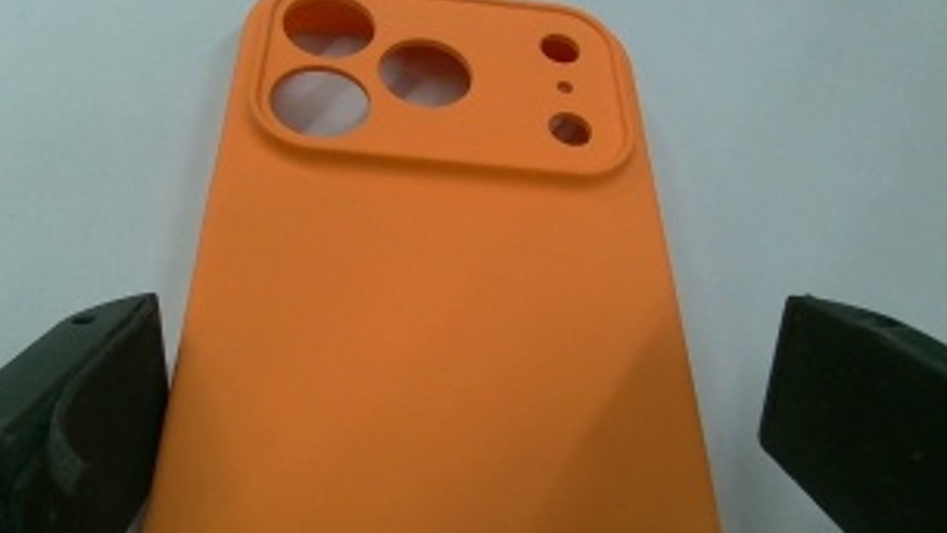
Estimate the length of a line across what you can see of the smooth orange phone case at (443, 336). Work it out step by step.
Physical size ≈ 7.2 cm
Opposite edges: (182, 336), (680, 336)
Size in the image = 680 - 182 = 498 px
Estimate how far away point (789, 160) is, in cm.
13.9
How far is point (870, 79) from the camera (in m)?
0.15
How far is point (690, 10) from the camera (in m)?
0.16
